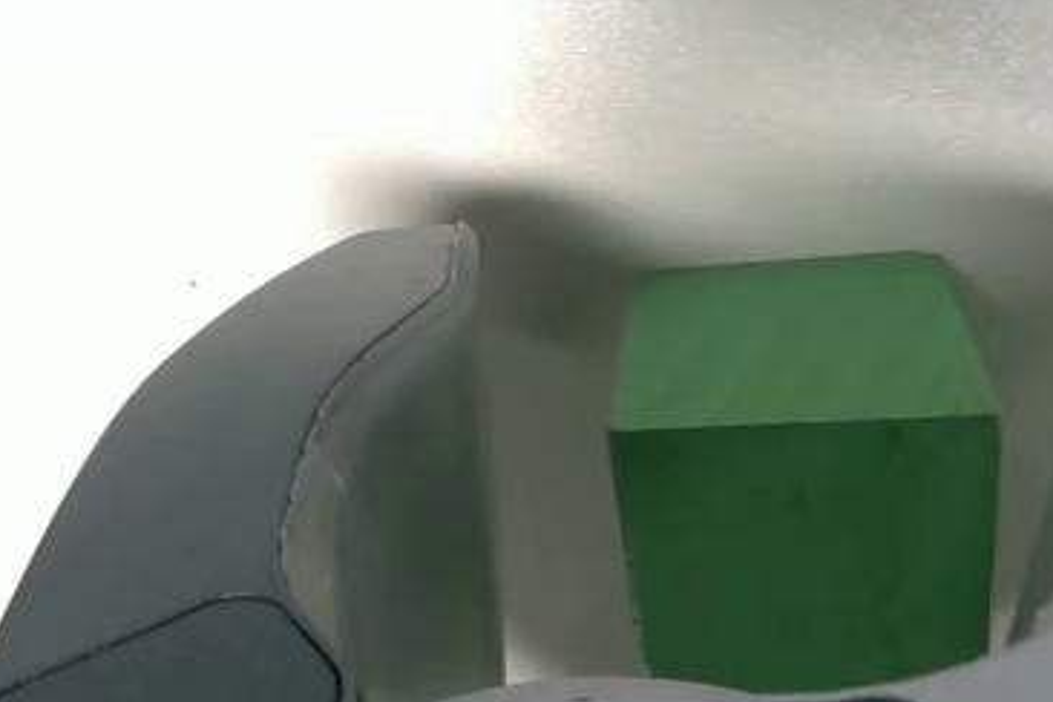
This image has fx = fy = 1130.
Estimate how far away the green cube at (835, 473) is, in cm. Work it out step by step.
Physical size ≈ 3.9 cm
Opposite edges: (616, 488), (1000, 462)
Size in the image = √((1000 - 616)² + (488 - 462)²) = 385 px
Distance = focal length × physical size / size in the image = 1130 × 3.9 / 385 = 11.4 cm
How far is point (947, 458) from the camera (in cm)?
11.4
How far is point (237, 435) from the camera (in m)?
0.09
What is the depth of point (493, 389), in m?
0.17
